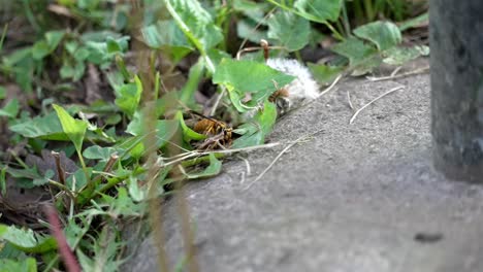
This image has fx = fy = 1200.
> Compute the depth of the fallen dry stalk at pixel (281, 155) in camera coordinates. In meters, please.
approx. 0.650m
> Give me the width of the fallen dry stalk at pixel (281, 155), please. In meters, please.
approx. 0.002m
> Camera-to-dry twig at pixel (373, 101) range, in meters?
approx. 0.724m
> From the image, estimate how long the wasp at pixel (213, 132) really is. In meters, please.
approx. 0.031m
